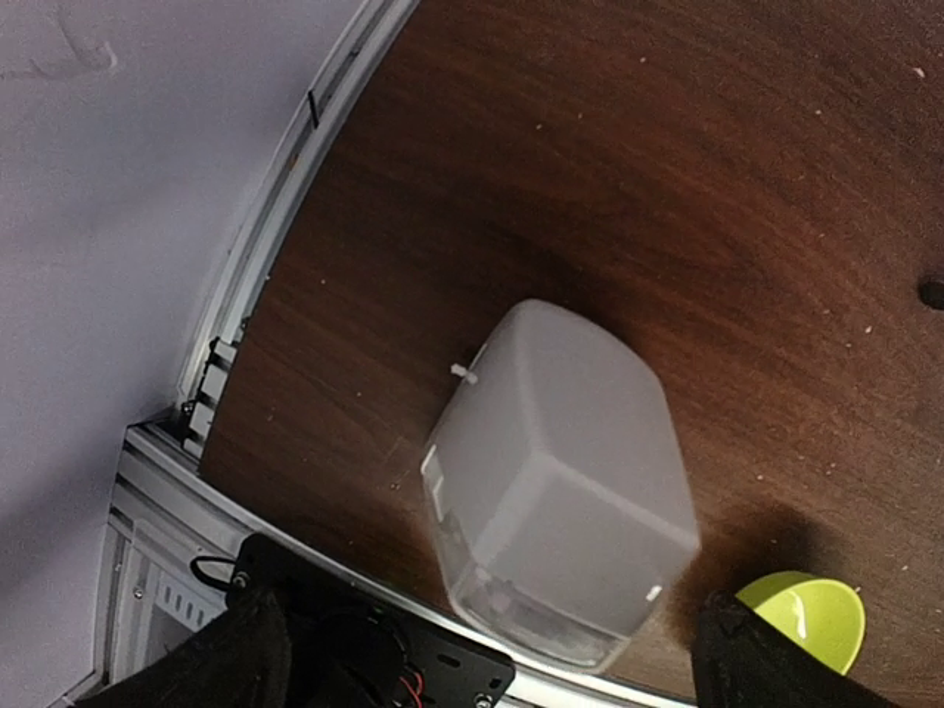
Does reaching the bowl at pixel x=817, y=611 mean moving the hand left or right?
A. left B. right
B.
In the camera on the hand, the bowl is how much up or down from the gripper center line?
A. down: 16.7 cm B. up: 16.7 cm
A.
